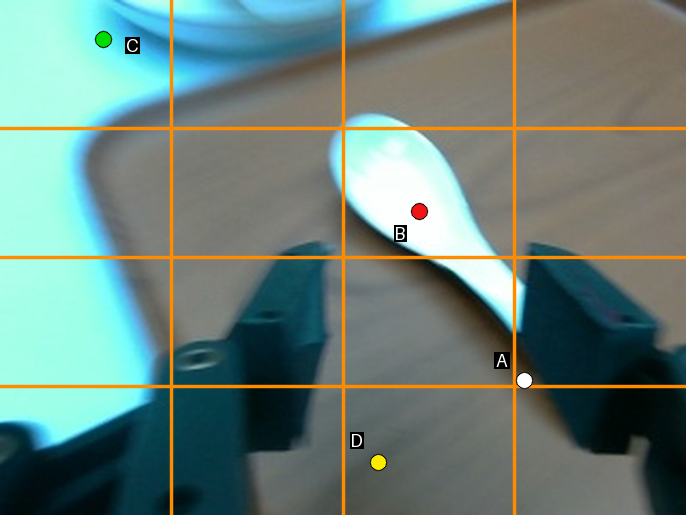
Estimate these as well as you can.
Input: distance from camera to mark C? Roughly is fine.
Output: About 12 in.
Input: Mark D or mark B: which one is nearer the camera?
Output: Mark D.
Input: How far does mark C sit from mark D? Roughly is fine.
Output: About 12 in.
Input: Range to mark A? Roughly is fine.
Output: About 6 in.
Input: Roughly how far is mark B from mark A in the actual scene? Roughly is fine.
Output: About 3 in.
